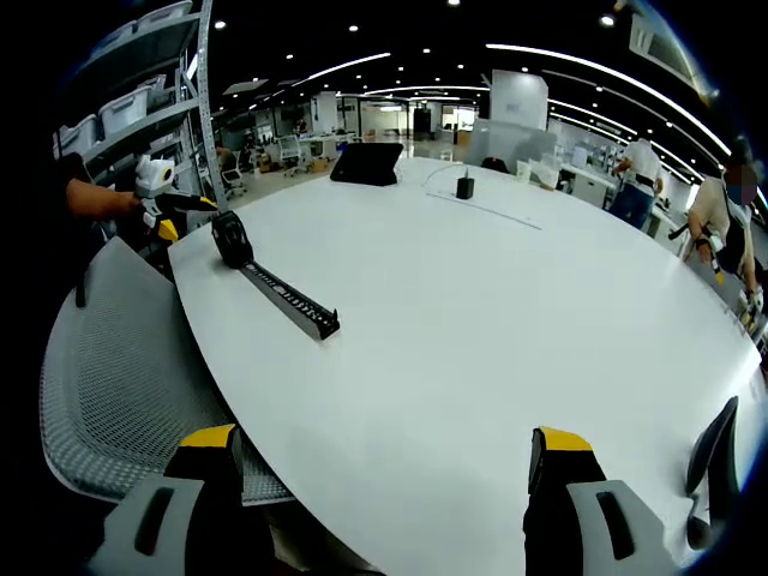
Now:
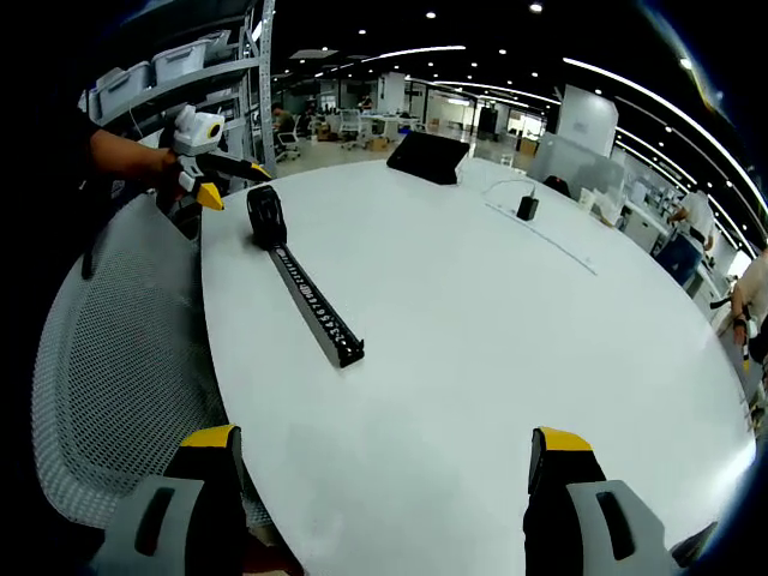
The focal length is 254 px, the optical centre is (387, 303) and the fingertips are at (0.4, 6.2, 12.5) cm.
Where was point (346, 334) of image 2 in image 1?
[320, 311]
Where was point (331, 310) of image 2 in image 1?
[304, 297]
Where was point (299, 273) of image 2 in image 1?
[270, 278]
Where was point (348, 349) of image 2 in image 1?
[325, 322]
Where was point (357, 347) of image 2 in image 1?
[331, 318]
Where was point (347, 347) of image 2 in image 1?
[323, 320]
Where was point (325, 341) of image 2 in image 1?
[304, 322]
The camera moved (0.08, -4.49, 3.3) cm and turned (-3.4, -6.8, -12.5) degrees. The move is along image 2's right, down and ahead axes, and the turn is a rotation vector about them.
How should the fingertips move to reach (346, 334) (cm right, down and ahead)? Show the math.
In image 1: (320, 311)
Lens distortion: small
Corrected for the turn = (320, 311) rotated by (3.4, 6.8, 12.5) degrees = (353, 285)
Parallax in y = 285 − 334 = -49 px
Pixels from centre = 285 − 303 = -18 px
Depth = (focal length × move down − pixels from centre × move ahead) / parallax = (254 × (-4.49) − (-18) × 3.3) / (-49) = (-1140.46 − (-59.4)) / (-49) = -1081.06 / (-49) = 22.1 cm
Right of the camera = (x − centre x) × depth / focal length = (346 − 387) × 22.1 / 254 = -3.6 cm
Down from the camera = (y − centre y) × depth / focal length = (334 − 303) × 22.1 / 254 = 2.7 cm
Offset = (right, down, depth) − fingertips = (-3.6, 2.7, 22.1) − (0.4, 6.2, 12.5) = (-4.0, -3.5, 9.6) cm
Between the fingers? no
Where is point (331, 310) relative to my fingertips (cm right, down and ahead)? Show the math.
In image 1: (304, 297)
Lens distortion: small
Corrected for the turn = (304, 297) rotated by (3.4, 6.8, 12.5) degrees = (340, 268)
Parallax in y = 268 − 310 = -42 px
Pixels from centre = 268 − 303 = -35 px
Depth = (focal length × move down − pixels from centre × move ahead) / parallax = (254 × (-4.49) − (-35) × 3.3) / (-42) = (-1140.46 − (-115.5)) / (-42) = -1024.96 / (-42) = 24.4 cm
Right of the camera = (x − centre x) × depth / focal length = (331 − 387) × 24.4 / 254 = -5.4 cm
Down from the camera = (y − centre y) × depth / focal length = (310 − 303) × 24.4 / 254 = 0.7 cm
Offset = (right, down, depth) − fingertips = (-5.4, 0.7, 24.4) − (0.4, 6.2, 12.5) = (-5.8, -5.5, 11.9) cm
Between the fingers? no
